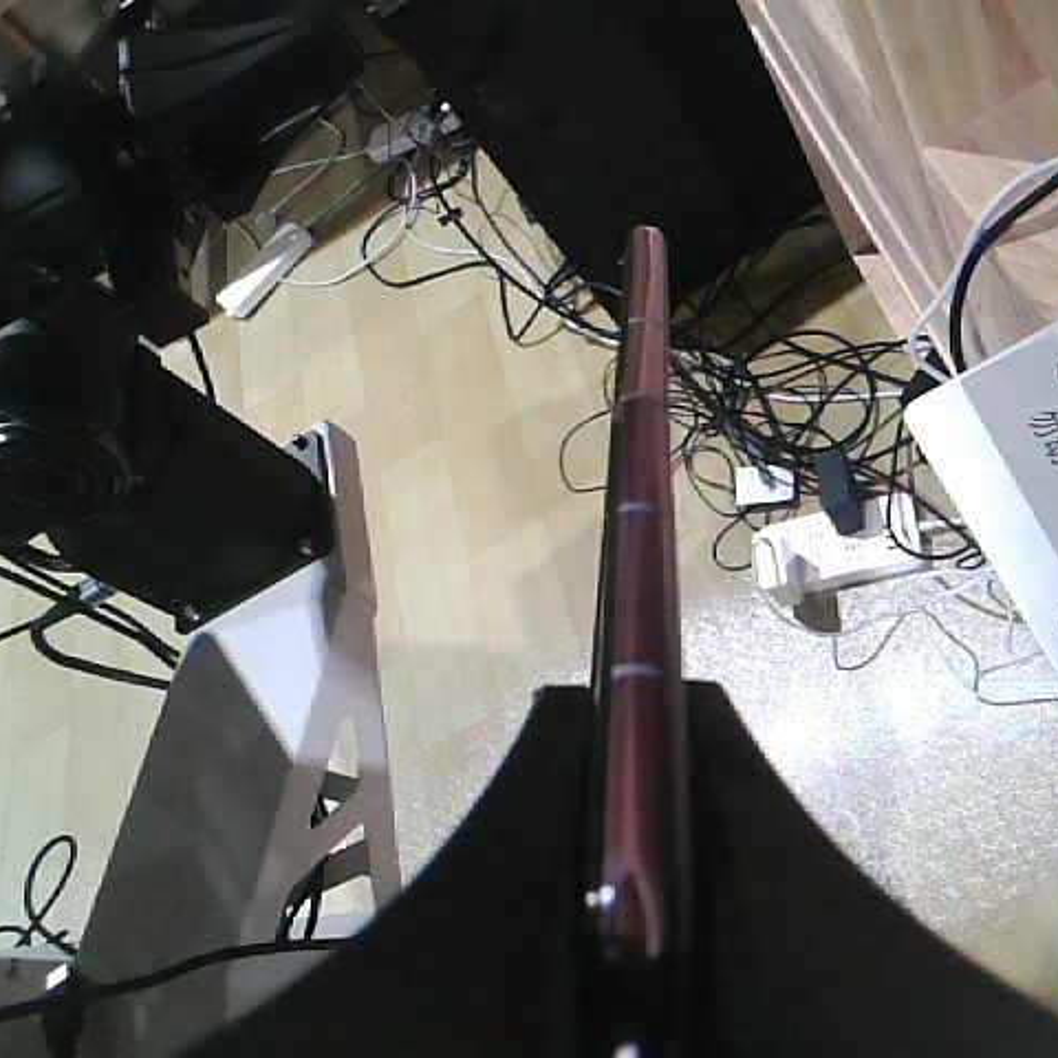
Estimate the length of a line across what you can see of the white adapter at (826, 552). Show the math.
True size ~ 19.4 cm
Edges: (755, 572), (918, 528)
Size in the image = sqrt((918 - 755)**2 + (572 - 528)**2) = 169 px
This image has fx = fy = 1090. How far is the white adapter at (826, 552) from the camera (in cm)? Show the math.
Depth = focal length * true size / size in the image = 1090 * 19.4 / 169 = 125.1 cm
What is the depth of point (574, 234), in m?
1.412
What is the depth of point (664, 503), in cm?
13.3
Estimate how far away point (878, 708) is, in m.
1.166
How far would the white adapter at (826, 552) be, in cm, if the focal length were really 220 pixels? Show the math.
Depth = focal length * true size / size in the image = 220 * 19.4 / 169 = 25.3 cm
